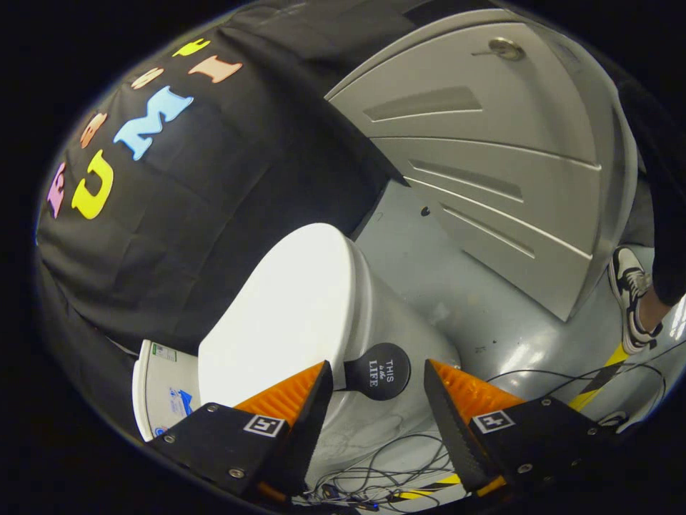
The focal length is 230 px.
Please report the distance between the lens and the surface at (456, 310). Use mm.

492

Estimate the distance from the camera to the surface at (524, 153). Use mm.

122

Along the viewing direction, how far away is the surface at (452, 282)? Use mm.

539

